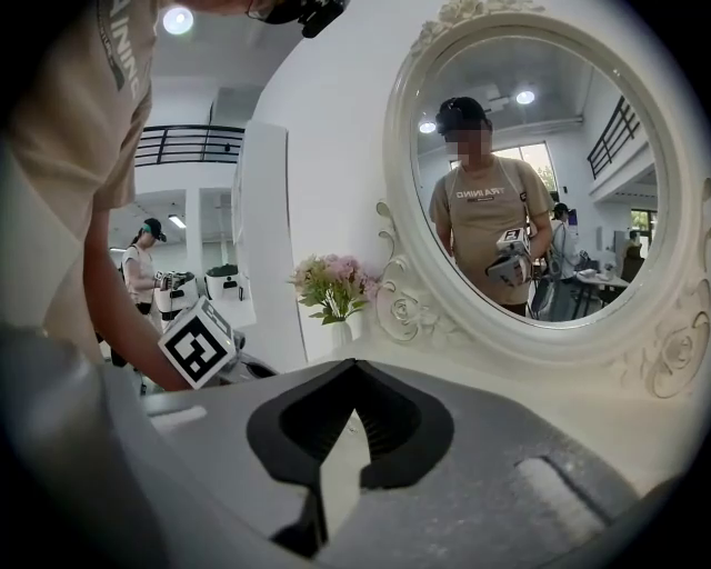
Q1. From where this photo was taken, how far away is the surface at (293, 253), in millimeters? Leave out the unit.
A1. 893

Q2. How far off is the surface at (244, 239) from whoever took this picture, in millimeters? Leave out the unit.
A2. 759

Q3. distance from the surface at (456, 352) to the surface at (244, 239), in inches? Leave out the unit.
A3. 38

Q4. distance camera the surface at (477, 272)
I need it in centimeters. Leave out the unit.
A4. 25

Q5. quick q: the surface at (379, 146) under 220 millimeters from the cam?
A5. no

